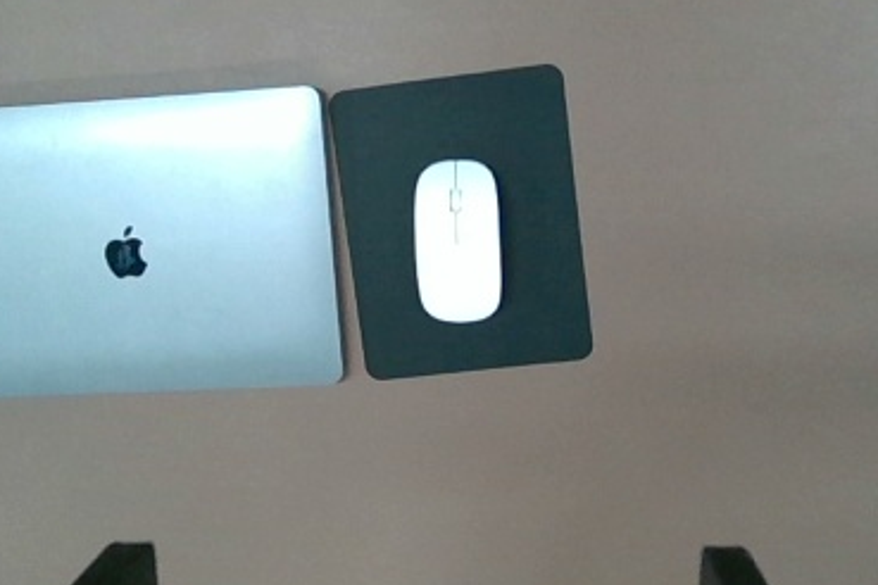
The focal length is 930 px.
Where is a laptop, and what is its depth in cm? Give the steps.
Location: (136, 246)
Endpoints: (115, 101), (135, 391)
Size in the image = √((135 − 115)² + (391 − 101)²) = 291 px
True size ≈ 21.0 cm
Depth = focal length × true size ÷ size in the image = 930 × 21.0 ÷ 291 = 67.1 cm
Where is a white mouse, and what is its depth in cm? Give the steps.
Location: (460, 281)
Endpoints: (458, 160), (458, 322)
Size in the image = 322 − 160 = 162 px
True size ≈ 11.1 cm
Depth = focal length × true size ÷ size in the image = 930 × 11.1 ÷ 162 = 63.7 cm
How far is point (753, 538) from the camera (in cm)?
66.9
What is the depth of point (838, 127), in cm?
62.9
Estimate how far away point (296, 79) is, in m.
0.644
